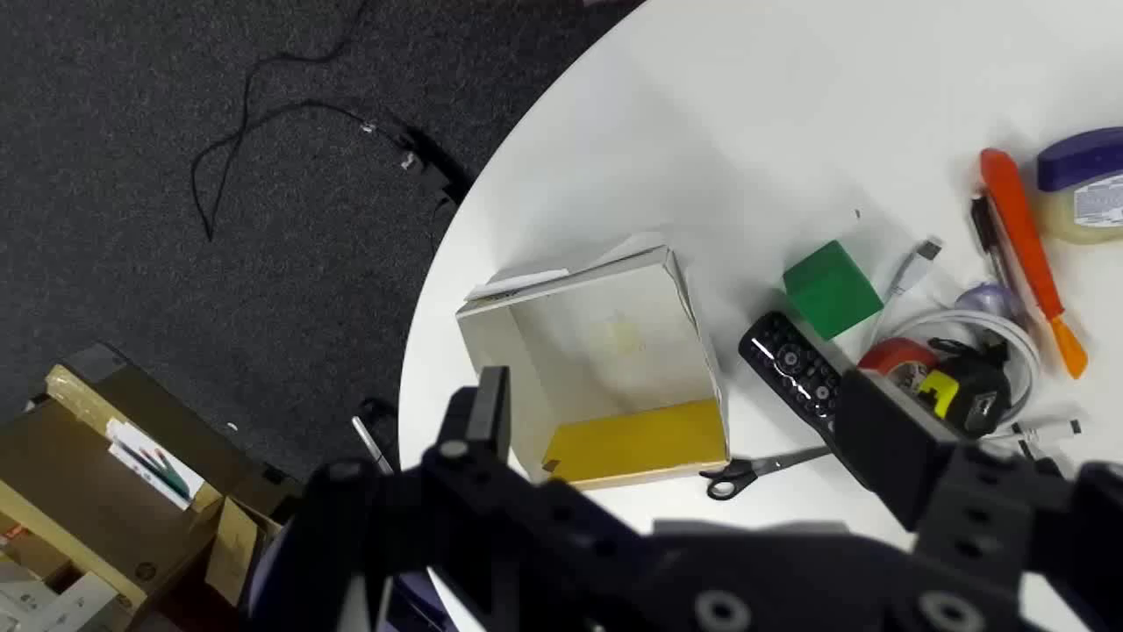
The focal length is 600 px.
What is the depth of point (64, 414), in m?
1.808
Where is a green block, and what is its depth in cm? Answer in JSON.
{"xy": [828, 288], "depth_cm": 45.4}
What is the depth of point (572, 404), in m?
0.607
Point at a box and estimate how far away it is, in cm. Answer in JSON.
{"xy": [582, 321], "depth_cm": 56.8}
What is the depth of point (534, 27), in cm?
117.4
